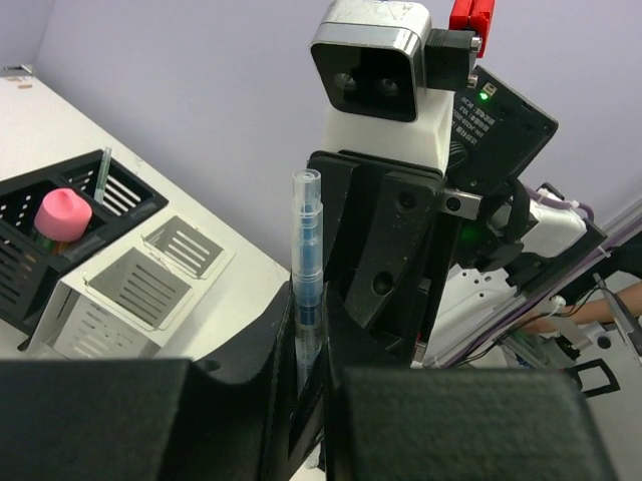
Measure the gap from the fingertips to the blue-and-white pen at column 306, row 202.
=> Distance from the claw tips to the blue-and-white pen at column 306, row 202 is estimated at 5.1 cm.
